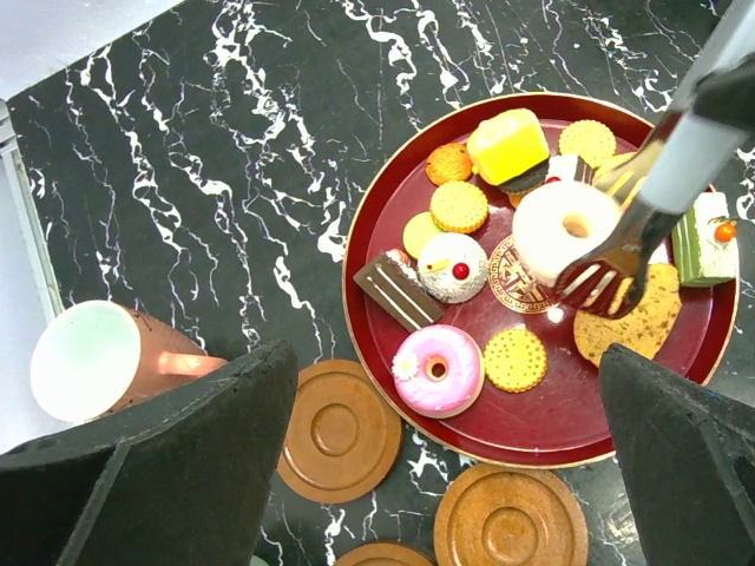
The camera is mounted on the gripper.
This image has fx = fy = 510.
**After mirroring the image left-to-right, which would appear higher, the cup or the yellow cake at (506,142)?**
the yellow cake

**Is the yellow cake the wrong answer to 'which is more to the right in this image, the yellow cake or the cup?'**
no

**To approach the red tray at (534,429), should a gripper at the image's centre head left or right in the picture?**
right

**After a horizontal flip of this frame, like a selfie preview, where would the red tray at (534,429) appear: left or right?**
left

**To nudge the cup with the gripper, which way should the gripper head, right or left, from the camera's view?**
left

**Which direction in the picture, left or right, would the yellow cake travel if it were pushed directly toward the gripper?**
left

